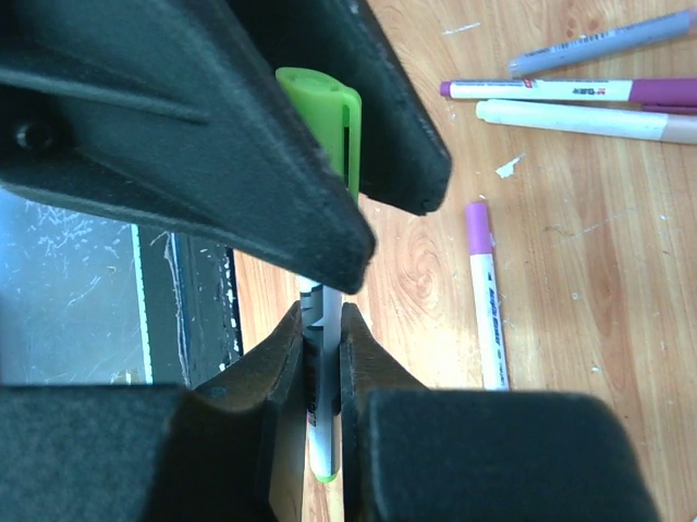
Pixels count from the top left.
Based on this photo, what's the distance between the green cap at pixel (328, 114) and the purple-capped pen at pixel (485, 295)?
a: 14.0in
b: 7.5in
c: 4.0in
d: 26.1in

b: 7.5in

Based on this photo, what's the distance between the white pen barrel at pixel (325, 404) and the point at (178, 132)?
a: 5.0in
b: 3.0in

b: 3.0in

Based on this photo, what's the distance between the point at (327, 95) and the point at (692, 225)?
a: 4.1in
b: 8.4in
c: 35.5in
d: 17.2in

b: 8.4in

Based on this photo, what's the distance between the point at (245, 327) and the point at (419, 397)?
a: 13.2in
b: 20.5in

a: 13.2in

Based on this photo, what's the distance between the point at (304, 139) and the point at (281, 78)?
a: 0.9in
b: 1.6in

a: 0.9in

